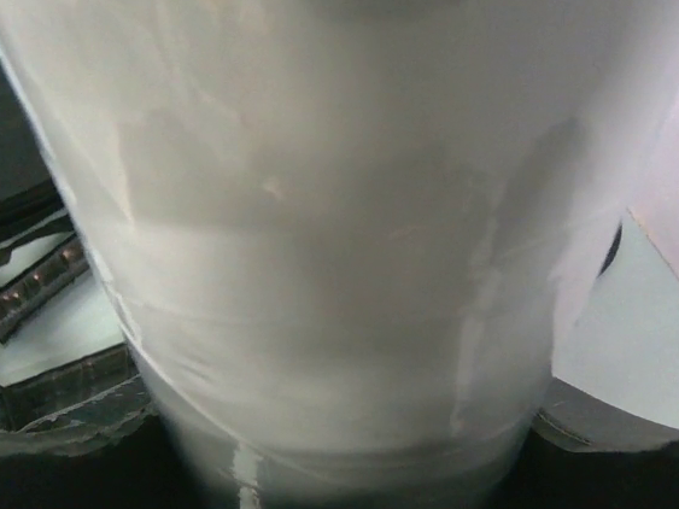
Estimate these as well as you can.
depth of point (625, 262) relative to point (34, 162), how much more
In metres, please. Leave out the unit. 0.192
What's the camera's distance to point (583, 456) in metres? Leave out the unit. 0.060
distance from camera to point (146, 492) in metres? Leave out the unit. 0.076
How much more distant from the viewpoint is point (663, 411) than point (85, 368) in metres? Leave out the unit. 0.157
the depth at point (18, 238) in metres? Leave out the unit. 0.326
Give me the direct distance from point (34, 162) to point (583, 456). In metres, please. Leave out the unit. 0.384
